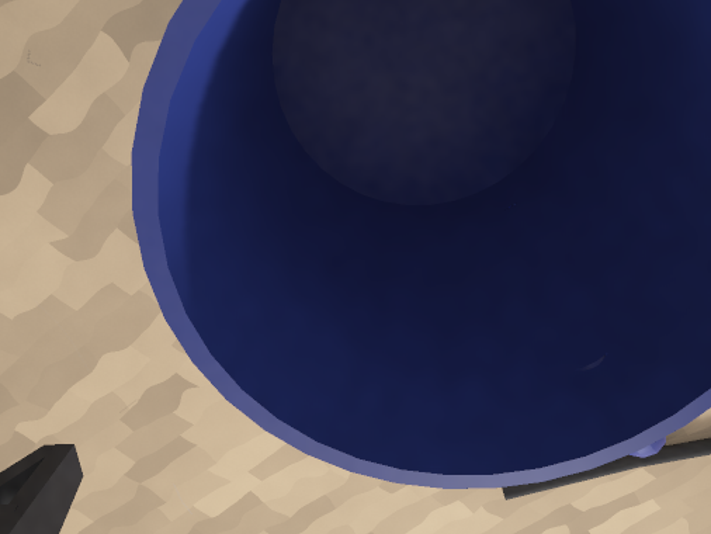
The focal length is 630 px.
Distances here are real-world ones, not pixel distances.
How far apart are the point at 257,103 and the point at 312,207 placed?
28 mm

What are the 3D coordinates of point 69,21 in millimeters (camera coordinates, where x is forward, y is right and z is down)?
(167, -75, -65)

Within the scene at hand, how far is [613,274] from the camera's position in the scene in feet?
0.387

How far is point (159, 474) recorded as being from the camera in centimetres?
24.7

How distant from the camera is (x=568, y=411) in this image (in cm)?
10.2

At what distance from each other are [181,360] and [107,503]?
0.272 ft

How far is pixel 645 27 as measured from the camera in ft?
0.380

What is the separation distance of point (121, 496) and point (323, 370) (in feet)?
0.614

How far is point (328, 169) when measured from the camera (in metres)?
0.182

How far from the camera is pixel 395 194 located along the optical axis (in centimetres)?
18.5

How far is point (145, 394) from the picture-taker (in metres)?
0.228

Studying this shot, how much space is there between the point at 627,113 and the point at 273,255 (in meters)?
0.080

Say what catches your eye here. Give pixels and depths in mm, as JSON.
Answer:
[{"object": "mug", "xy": [485, 189], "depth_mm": 183}]

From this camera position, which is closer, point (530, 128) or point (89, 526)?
point (530, 128)

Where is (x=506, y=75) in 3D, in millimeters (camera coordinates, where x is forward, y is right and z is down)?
(168, 41, -52)

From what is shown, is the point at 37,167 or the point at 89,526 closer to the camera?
the point at 37,167

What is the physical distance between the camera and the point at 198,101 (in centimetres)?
8.6
